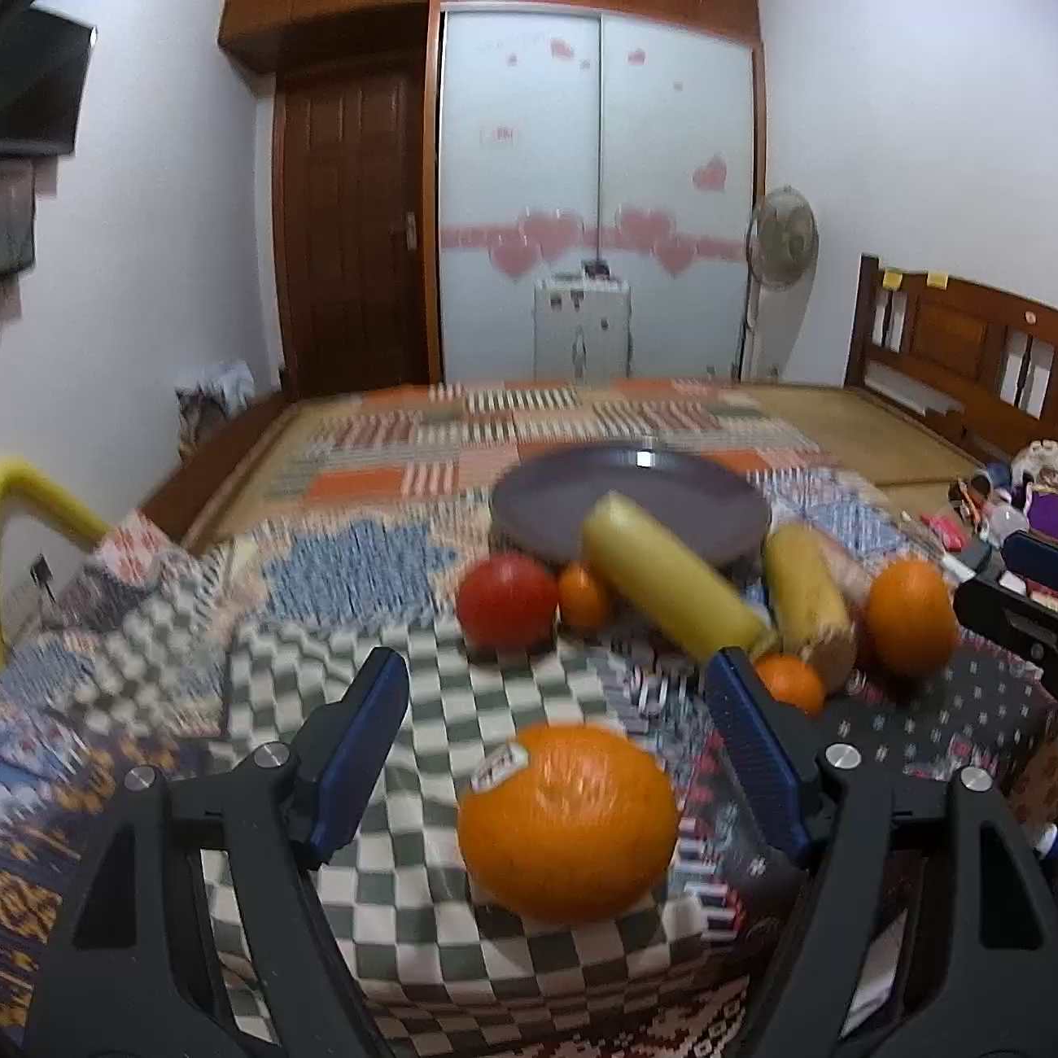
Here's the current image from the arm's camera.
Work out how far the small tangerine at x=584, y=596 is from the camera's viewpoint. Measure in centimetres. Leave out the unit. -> 24.5
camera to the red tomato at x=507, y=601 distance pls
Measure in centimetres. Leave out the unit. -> 22.9
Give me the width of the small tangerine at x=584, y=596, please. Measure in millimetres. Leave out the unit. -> 25
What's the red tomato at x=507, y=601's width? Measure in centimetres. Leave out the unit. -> 4.9
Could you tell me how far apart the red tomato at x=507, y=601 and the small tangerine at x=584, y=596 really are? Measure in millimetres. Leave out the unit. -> 40
